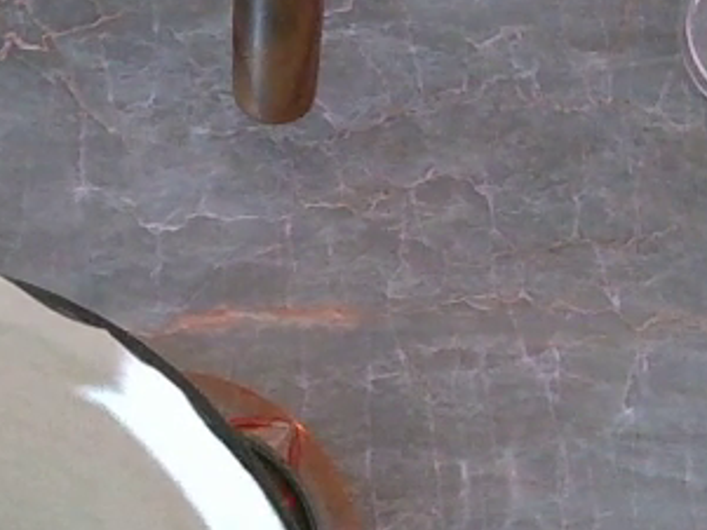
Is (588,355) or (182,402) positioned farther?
(588,355)

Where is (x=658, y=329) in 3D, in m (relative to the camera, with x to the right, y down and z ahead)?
(0.086, 0.018, 0.262)

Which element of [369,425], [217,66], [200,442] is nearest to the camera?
[200,442]

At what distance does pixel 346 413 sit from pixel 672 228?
107mm

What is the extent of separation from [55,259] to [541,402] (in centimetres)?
14.8

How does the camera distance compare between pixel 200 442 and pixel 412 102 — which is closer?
pixel 200 442

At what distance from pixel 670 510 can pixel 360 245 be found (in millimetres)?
114

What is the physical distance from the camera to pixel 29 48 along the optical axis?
283 mm

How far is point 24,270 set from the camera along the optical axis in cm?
27.0

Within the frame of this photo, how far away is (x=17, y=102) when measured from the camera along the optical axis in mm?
280

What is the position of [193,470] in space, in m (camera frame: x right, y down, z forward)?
(-0.018, 0.023, 0.101)

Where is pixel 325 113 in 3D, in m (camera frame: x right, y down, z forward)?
(-0.009, -0.044, 0.276)

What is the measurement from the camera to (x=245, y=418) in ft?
0.850

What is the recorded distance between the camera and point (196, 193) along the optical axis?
10.74 inches

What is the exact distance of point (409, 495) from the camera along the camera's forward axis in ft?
0.834

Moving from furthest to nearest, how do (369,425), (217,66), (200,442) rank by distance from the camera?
(217,66), (369,425), (200,442)

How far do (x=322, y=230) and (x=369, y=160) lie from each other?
0.99 inches

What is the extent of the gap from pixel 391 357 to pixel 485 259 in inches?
1.54

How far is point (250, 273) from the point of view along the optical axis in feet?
0.879

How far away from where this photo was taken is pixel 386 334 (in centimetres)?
26.3

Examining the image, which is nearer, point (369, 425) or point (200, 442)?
point (200, 442)

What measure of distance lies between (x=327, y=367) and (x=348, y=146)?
65 mm

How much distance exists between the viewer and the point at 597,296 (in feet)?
0.866
